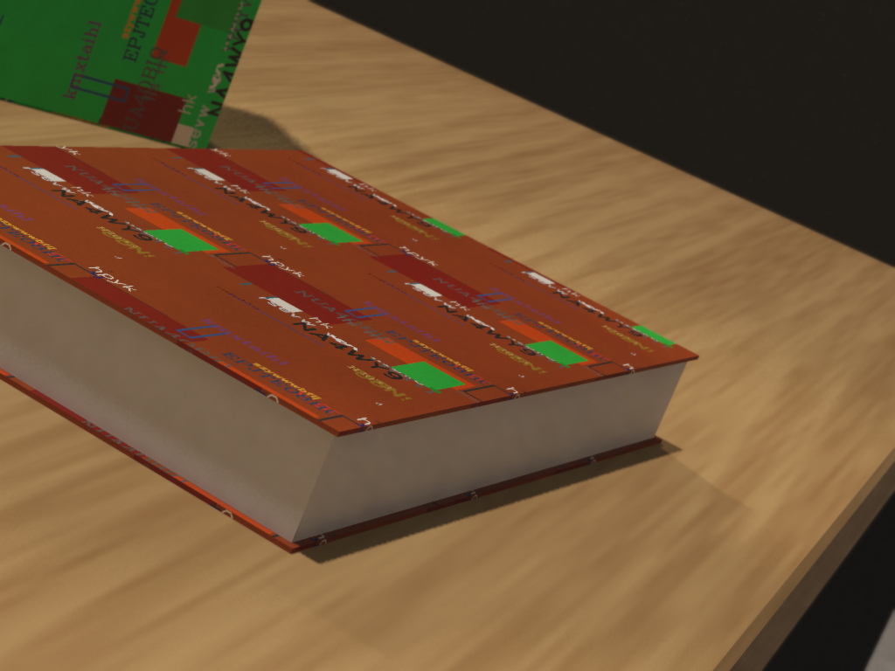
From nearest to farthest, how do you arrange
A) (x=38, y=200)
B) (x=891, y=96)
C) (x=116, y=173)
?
(x=38, y=200), (x=116, y=173), (x=891, y=96)

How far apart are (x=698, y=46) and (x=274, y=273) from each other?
51.8 cm

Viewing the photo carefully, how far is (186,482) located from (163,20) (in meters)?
0.252

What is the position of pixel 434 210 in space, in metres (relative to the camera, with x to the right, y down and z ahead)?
(-0.004, -0.038, 0.688)

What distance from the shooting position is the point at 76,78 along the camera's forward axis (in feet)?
2.013

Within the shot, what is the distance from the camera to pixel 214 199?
49.5 centimetres

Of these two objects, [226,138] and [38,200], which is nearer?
[38,200]

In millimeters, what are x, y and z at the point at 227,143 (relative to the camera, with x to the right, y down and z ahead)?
(-65, -56, 664)

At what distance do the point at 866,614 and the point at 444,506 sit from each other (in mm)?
551

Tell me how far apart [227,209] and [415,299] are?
4.7 centimetres

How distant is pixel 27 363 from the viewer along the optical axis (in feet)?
1.340

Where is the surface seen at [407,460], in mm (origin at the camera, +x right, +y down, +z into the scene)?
(-7, 23, 414)

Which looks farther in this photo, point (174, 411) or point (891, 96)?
point (891, 96)

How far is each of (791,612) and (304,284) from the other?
138 millimetres

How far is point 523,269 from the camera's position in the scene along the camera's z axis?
1.798 feet

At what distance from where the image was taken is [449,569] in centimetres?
40.7

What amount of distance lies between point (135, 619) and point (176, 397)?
0.066 m

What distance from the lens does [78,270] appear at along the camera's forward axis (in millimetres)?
407

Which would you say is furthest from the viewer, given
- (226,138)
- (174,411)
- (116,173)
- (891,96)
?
(891,96)

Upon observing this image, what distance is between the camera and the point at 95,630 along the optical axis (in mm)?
328

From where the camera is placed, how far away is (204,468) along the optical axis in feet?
1.289

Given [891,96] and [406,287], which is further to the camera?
[891,96]

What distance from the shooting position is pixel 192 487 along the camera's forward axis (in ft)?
1.287
